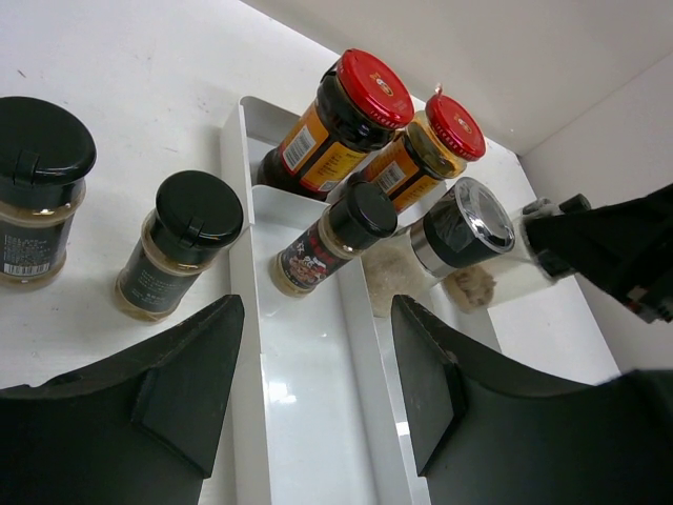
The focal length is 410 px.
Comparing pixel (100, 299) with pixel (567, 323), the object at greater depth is pixel (567, 323).
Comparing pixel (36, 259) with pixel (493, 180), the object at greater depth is pixel (493, 180).
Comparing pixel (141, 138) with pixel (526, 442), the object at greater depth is pixel (141, 138).
